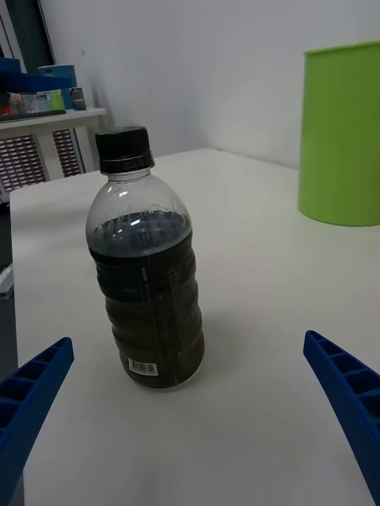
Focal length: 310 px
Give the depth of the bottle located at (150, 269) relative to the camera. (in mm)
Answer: 180
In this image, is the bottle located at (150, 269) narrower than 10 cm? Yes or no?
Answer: yes
